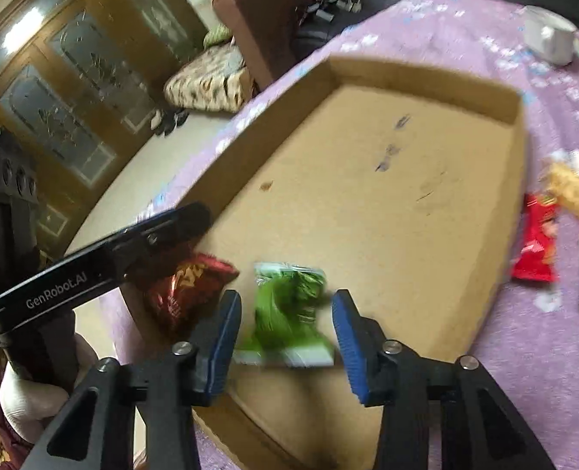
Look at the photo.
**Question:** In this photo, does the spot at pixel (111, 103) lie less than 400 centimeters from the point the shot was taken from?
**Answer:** Yes.

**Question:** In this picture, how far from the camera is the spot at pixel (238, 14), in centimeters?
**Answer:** Roughly 86.9 centimeters from the viewpoint.

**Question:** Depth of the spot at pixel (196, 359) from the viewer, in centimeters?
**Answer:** Roughly 7.3 centimeters from the viewpoint.

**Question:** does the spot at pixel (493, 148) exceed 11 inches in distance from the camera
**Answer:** No.

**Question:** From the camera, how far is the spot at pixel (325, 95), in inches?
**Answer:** About 10.1 inches.

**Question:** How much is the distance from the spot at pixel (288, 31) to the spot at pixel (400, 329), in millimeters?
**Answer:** Roughly 1431 millimeters in a straight line.

